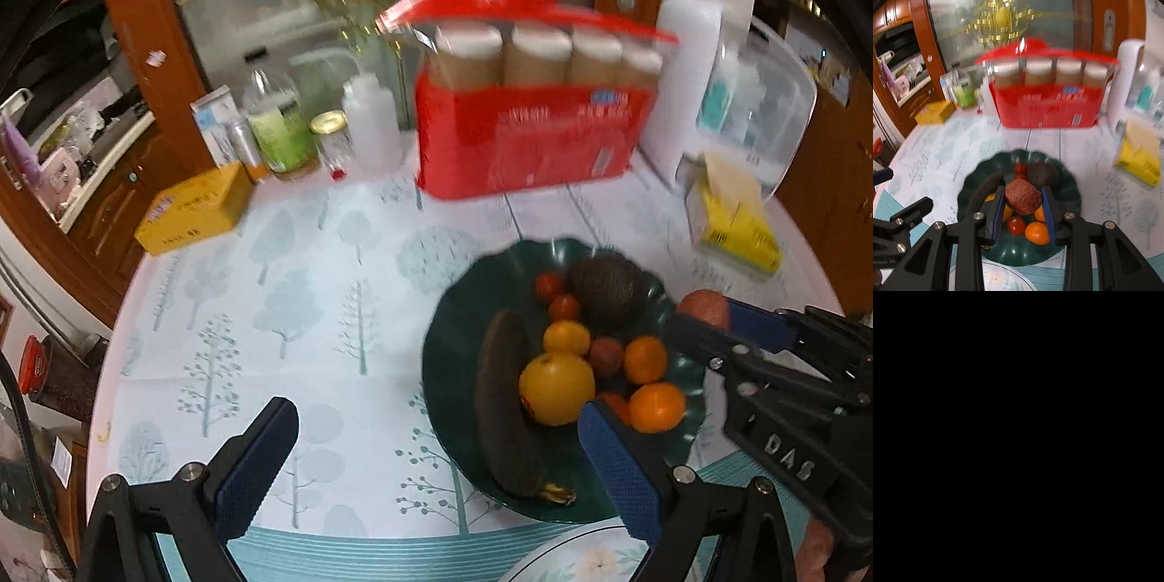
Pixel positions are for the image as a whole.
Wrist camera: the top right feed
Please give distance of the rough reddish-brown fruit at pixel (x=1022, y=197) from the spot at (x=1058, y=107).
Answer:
approx 0.26 m
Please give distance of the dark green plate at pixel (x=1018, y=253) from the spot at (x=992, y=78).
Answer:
approx 0.35 m
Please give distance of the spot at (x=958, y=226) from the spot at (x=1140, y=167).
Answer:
approx 0.34 m
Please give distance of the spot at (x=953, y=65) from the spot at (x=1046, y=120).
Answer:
approx 0.38 m
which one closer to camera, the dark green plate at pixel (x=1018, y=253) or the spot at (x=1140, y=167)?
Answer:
The dark green plate at pixel (x=1018, y=253) is closest.
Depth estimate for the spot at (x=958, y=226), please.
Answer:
I'd estimate 0.07 m.
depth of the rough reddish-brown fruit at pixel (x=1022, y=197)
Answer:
0.10 m from the camera.
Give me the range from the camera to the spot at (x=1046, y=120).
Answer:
Maybe 0.35 m.
